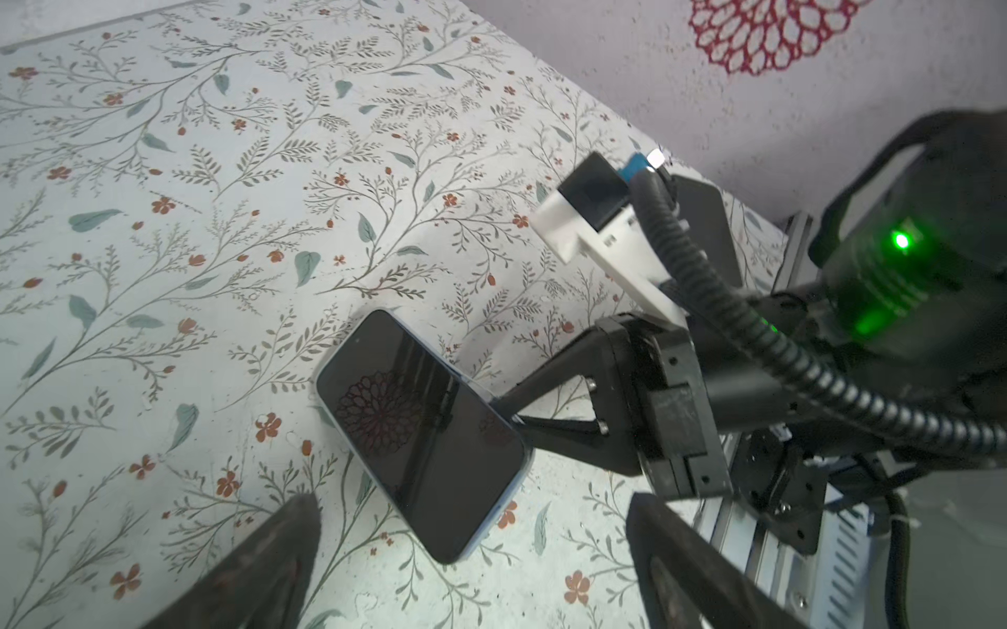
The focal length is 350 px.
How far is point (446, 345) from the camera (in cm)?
28.9
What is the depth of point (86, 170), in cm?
29.1
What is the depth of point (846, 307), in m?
0.13
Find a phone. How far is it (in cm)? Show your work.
Pixel: (446, 457)
Edge pixels: (372, 477), (468, 385)
Span in the image = √((468 - 372)² + (477 - 385)²) = 133 px
Physical span ≈ 7.4 cm
Depth = focal length · physical span / span in the image = 350 · 7.4 / 133 = 19.5 cm
